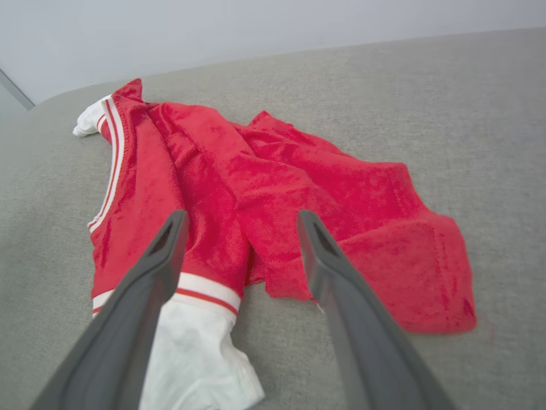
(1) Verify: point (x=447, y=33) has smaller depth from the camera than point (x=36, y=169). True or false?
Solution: false
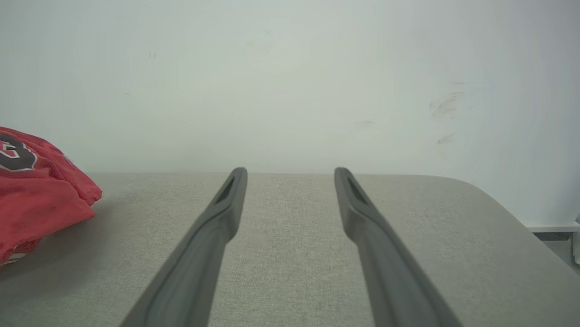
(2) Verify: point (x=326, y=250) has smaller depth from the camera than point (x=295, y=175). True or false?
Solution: true
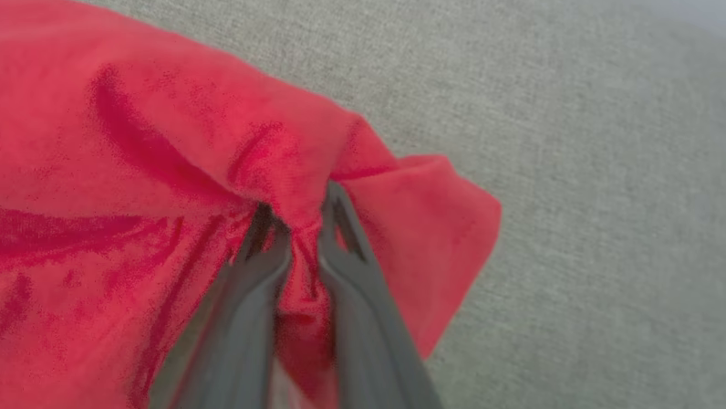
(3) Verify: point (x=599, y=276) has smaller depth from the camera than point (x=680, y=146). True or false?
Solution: true
